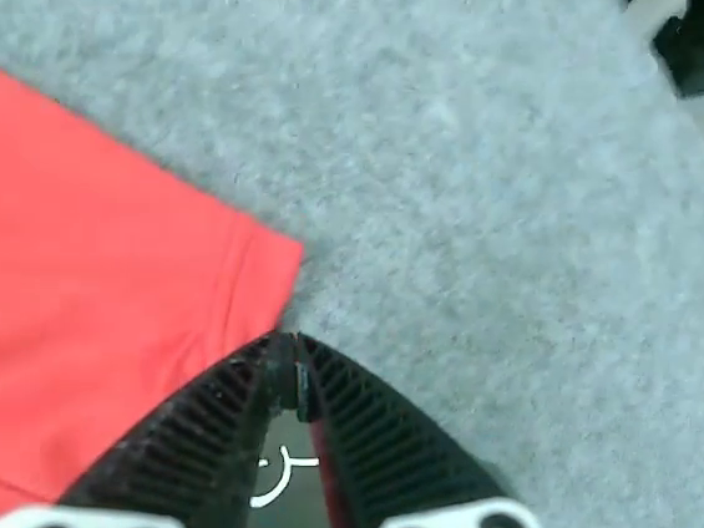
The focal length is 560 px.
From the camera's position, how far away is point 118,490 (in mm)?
83

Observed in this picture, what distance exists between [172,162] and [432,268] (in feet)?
0.384

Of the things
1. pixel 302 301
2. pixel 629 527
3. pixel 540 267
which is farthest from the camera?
pixel 629 527

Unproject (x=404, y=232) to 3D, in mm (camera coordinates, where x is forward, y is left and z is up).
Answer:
(242, -22, 14)

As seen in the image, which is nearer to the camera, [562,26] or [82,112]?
[82,112]

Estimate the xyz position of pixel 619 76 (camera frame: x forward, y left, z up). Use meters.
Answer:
(0.269, -0.124, 0.087)

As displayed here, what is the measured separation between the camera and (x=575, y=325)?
0.281m

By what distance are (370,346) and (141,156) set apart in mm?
120

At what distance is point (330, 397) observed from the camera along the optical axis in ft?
0.367

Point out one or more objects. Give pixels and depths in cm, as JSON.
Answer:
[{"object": "red shirt", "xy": [79, 223], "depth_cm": 19.6}]

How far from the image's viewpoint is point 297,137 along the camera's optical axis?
220 mm

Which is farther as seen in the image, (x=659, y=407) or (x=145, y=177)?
(x=659, y=407)

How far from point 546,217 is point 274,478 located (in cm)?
16.6

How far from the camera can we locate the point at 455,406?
26.3cm

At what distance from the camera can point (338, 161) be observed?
22.7cm

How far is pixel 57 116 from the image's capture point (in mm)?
189

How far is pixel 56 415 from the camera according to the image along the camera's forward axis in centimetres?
20.1

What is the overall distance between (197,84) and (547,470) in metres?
0.244
